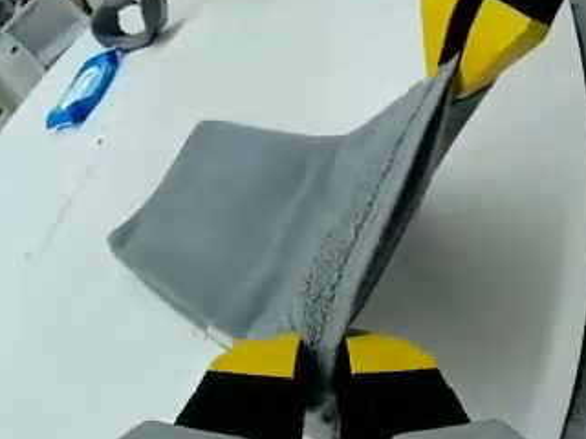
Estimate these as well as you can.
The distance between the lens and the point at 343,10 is 0.455 metres.
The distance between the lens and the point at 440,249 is 0.255 metres.
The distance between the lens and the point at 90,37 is 0.883 metres.
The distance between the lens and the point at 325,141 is 0.340 metres.
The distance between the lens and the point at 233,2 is 0.601 metres.
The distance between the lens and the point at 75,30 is 1.790 metres.
